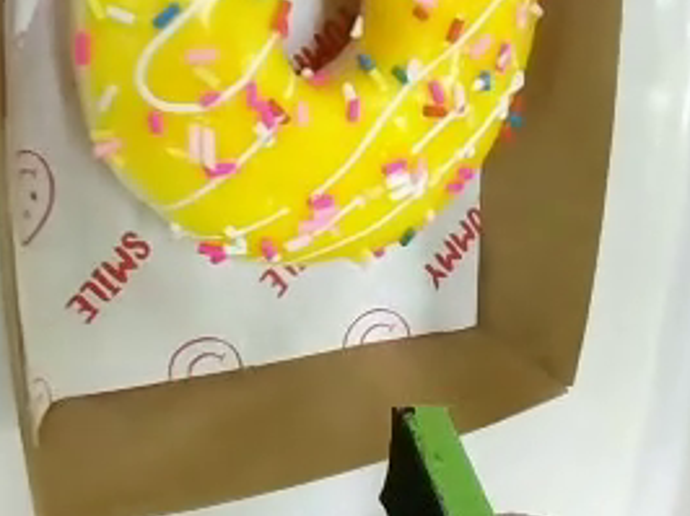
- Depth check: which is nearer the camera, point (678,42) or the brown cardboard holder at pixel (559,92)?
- the brown cardboard holder at pixel (559,92)
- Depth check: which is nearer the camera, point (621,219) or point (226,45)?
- point (226,45)
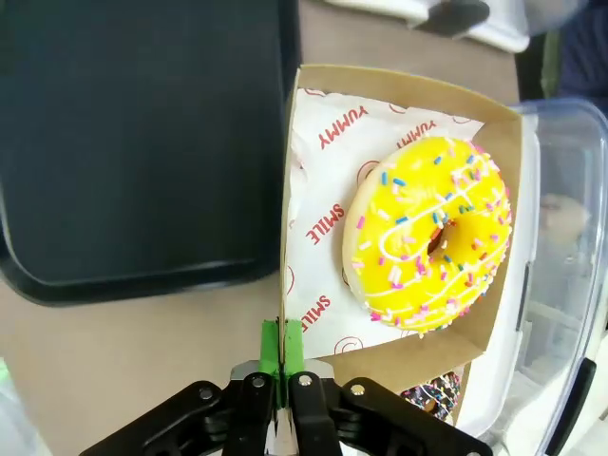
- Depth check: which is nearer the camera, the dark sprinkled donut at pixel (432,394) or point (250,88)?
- point (250,88)
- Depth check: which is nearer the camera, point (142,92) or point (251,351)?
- point (142,92)
